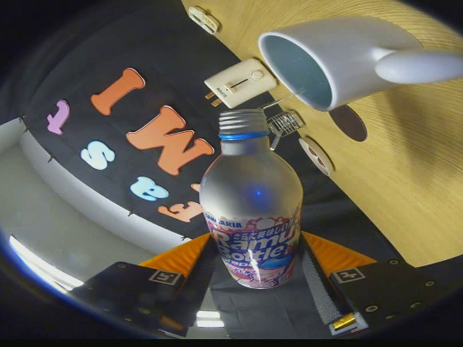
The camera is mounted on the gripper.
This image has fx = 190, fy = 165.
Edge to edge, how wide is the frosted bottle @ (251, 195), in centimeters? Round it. 6 cm.
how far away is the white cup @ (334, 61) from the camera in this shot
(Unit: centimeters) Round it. 7 cm.
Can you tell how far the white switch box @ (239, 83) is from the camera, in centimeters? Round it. 44 cm.
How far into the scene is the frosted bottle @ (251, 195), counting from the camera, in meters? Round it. 0.10 m.
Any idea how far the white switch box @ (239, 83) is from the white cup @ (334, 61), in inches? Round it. 17 in.
